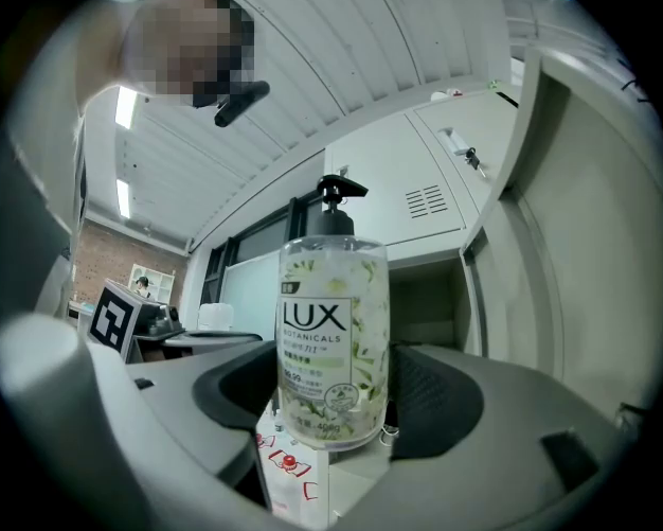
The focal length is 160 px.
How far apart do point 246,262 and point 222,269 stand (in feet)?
2.330

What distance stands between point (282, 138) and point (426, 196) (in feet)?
5.514

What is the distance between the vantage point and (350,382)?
0.064 meters

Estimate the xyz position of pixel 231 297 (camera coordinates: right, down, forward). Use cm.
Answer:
(-143.6, 46.1, 206.4)

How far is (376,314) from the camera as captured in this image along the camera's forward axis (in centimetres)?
7.4

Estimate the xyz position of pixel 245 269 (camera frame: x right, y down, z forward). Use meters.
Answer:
(-1.177, 0.061, 2.028)

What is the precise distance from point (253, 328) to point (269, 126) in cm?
207.4

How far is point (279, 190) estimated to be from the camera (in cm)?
162.2

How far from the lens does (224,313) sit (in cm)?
101.9

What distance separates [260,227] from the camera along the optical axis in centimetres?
219.3

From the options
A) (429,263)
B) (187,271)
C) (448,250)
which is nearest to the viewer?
(448,250)

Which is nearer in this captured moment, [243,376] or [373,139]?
[243,376]

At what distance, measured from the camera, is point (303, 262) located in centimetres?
7.4

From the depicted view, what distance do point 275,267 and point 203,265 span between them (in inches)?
92.40

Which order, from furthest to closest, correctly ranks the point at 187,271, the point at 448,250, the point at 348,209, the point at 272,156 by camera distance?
the point at 187,271 > the point at 272,156 > the point at 348,209 > the point at 448,250

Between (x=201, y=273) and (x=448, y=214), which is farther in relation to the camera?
(x=201, y=273)

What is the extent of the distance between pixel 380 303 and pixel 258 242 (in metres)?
2.354

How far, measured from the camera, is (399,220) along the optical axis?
0.908 ft

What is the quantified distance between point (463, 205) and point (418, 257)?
0.123 meters

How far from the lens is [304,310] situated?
0.070 meters

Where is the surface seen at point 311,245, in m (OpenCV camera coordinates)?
(-0.009, -0.010, 0.075)

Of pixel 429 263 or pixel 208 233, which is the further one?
pixel 208 233

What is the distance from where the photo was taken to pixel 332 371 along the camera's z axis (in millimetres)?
64
